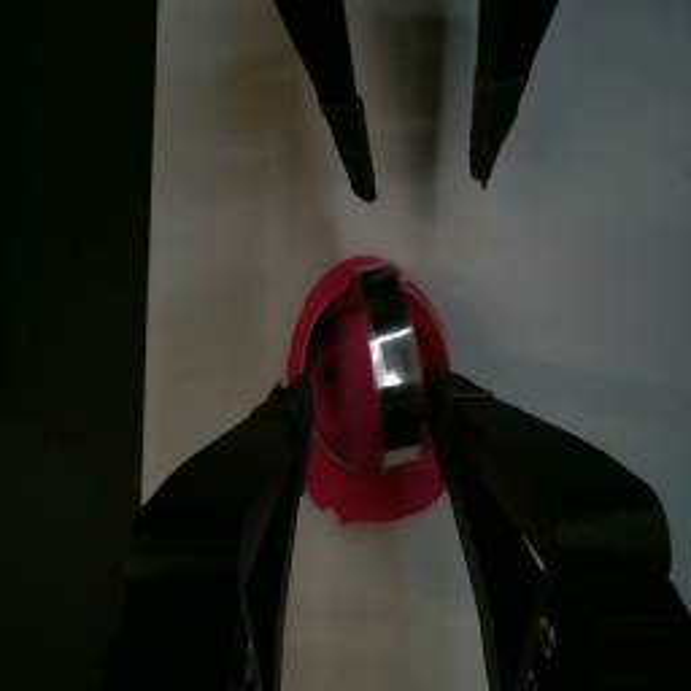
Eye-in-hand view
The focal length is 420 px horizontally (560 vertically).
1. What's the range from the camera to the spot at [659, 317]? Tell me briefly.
Its depth is about 19.3 centimetres.
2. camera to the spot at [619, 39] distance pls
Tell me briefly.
About 20.3 centimetres.
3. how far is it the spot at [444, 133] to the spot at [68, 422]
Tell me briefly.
approx 22.4 centimetres
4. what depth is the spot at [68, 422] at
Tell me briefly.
Somewhere near 22.1 centimetres.
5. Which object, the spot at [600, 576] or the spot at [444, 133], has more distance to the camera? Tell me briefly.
It would be the spot at [444, 133].
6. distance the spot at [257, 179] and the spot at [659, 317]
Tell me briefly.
approx 20.0 centimetres
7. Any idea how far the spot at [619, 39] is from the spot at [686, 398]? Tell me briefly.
Around 13.2 centimetres, point to point.
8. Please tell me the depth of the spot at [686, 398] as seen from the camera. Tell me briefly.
18.9 centimetres, roughly.
